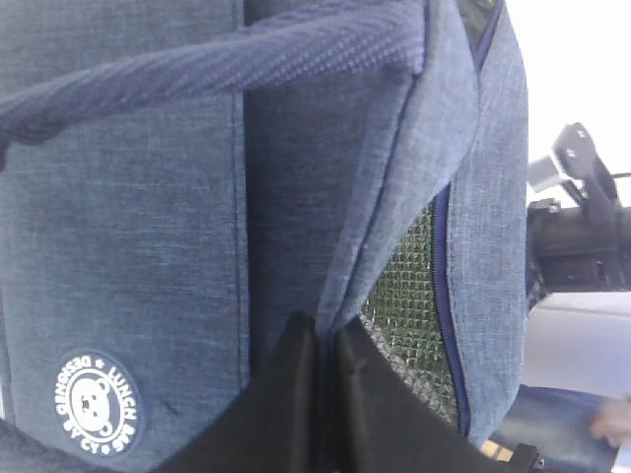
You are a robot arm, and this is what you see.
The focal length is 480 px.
Find the distance between the spot at pixel x=253, y=422 and the camera. Use inches.
Approximately 2.9 inches
Next, the distance between the spot at pixel x=401, y=391 and the spot at pixel x=416, y=451. Use inches.
Approximately 0.7 inches
How long would a straight line from the spot at pixel x=410, y=415 to the spot at pixel x=347, y=379 be? Use inches.
Approximately 0.7 inches
At what distance from the camera does the spot at pixel x=276, y=374 appear? Use inches.
Approximately 3.4 inches
